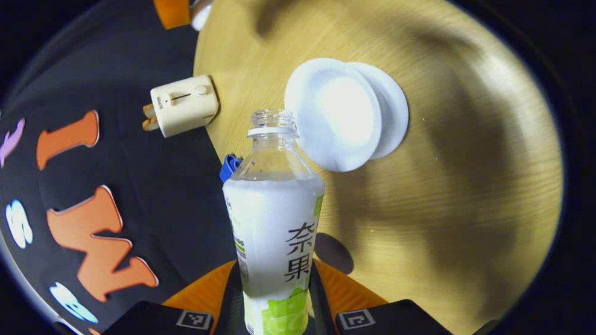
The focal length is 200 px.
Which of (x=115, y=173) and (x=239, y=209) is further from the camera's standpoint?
(x=115, y=173)

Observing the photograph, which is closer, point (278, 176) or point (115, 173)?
point (278, 176)

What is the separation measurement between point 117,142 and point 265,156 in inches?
24.20

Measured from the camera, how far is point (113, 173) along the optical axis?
388 millimetres

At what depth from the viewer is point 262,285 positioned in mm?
93

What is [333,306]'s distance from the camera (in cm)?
7.4

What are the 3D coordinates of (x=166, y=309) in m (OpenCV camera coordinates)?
(-0.058, 0.074, 0.049)

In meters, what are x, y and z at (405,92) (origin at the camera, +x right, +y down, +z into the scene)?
(0.084, -0.067, 0.122)

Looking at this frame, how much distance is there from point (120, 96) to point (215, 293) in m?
0.680

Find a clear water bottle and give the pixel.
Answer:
(273, 229)

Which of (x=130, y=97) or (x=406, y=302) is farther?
(x=130, y=97)

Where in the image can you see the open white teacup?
[333, 114]

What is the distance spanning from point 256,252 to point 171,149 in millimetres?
580

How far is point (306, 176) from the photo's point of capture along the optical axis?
0.321 ft

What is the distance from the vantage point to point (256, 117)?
0.105 metres

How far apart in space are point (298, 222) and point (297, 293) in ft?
0.198

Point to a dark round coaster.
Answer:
(336, 254)

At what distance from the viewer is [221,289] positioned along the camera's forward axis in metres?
0.082

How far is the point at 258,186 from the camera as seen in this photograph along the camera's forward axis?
3.46 inches

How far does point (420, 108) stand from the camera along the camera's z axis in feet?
0.389
